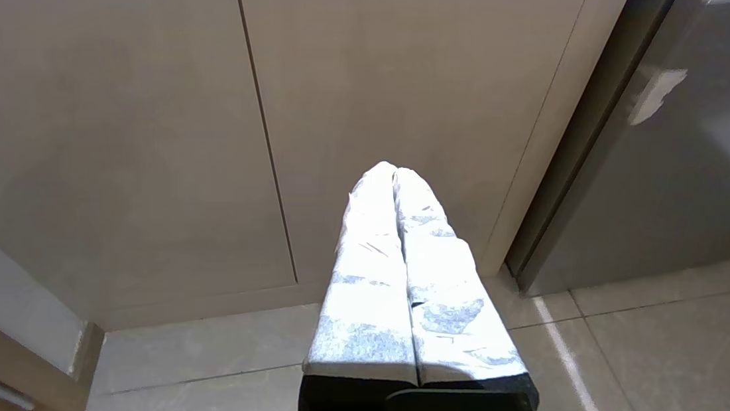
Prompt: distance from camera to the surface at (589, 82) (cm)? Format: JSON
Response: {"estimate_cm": 76}

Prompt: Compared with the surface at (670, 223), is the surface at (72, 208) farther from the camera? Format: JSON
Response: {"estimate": false}

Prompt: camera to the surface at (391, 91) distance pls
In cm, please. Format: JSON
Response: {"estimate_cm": 66}

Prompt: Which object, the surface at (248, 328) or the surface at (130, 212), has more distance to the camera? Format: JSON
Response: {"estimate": "surface at (248, 328)"}

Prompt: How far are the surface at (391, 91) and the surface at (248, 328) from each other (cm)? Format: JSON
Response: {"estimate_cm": 73}

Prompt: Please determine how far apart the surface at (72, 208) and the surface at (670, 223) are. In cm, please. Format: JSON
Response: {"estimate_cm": 121}

